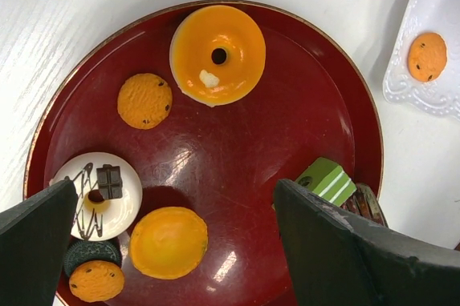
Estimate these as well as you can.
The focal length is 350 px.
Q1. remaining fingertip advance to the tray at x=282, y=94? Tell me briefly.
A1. 13.8 centimetres more.

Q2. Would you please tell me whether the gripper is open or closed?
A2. The gripper is open, with its two fingers spread apart.

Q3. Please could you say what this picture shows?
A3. The picture shows a robotic or hand-held gripper over a shiny red tray of doughnuts, cookies and other treats, seen from above.

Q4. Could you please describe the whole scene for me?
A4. A round, dark red tray with a gold-coloured rim sits on a white surface, holding doughnuts, cookies and other items that look like sweets or pastries. Two dark gripper fingers reach in from the lower corners, and another cookie rests on a white dish with a decorative edge at the top right.

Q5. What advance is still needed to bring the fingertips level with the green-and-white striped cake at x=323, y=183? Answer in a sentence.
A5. That'd be 7.7 centimetres.

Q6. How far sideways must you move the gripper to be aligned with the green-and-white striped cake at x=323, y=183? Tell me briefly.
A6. Looks like 12.4 centimetres to the right.

